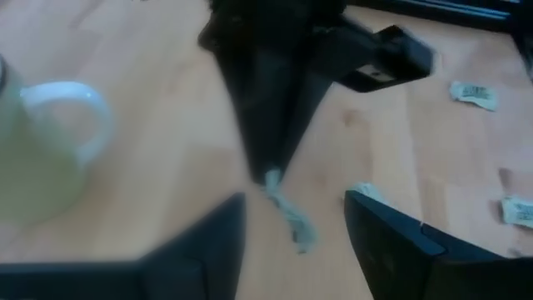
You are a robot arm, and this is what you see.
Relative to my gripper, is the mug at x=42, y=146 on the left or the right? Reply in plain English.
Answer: The mug at x=42, y=146 is positioned to the gripper's left.
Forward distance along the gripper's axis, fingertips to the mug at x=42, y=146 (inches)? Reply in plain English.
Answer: Depth-wise, along the approach, the mug at x=42, y=146 lies in front of the fingers by 2.6 inches.
